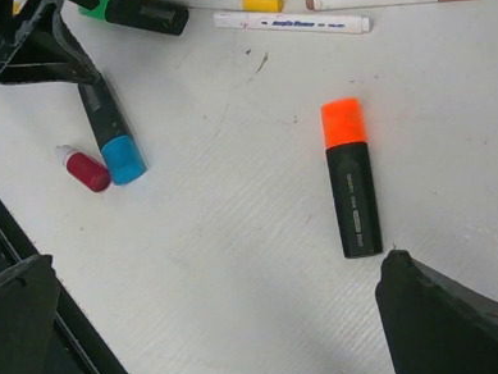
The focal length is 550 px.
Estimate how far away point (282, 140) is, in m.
0.397
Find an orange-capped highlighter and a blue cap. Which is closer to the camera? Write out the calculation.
Orange-capped highlighter: pixel (342, 118), depth ≈ 36.6 cm
Blue cap: pixel (119, 154), depth ≈ 42.8 cm
Compare the depths: 36.6 < 42.8
Closer to the camera: orange-capped highlighter
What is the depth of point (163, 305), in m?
0.401
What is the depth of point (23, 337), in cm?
12.3
